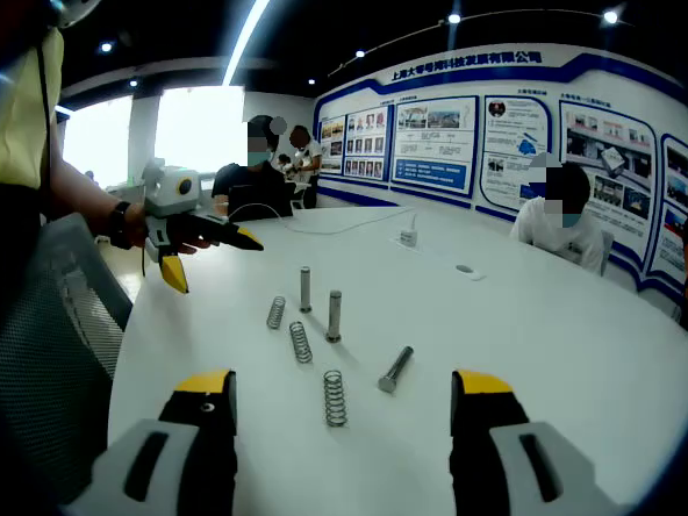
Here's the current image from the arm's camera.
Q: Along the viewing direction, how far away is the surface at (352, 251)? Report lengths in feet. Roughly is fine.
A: That's 2 ft.
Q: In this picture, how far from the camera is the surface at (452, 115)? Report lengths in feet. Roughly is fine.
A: 7 ft from the camera.
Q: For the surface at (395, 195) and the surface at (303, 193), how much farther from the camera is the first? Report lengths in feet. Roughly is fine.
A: Roughly 2 ft farther from the camera.
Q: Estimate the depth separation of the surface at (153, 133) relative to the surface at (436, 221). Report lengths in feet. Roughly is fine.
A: My estimate is 6 ft.
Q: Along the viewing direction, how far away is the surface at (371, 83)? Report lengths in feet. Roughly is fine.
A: Maybe 10 ft.
